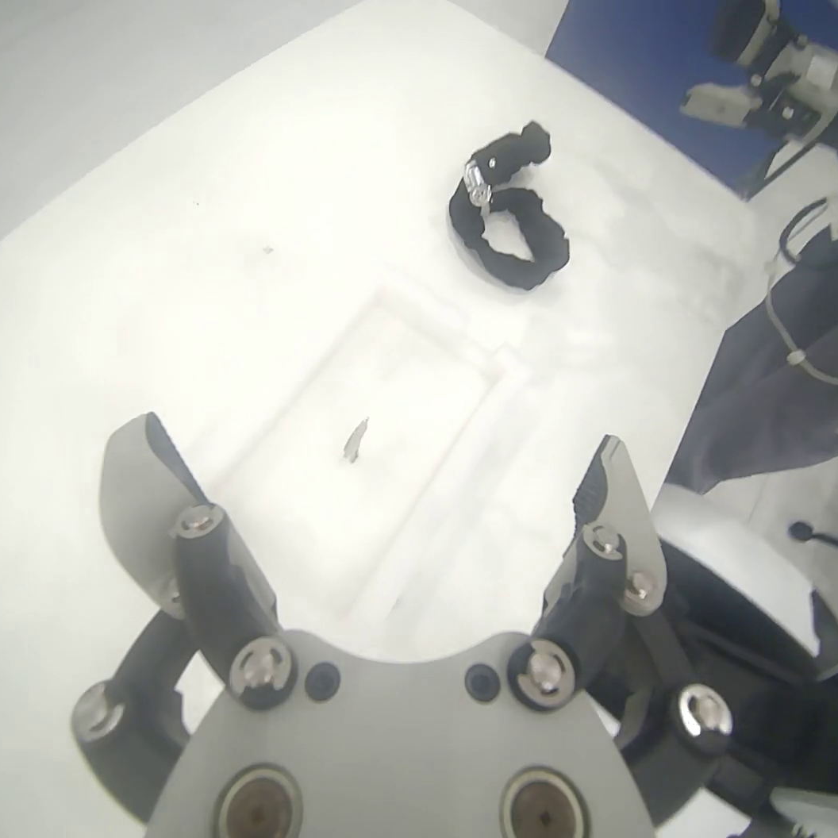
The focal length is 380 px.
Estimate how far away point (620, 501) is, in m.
0.100
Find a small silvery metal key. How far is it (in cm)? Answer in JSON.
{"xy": [352, 443], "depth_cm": 29.8}
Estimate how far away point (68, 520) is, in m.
0.262
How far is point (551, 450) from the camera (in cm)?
33.3
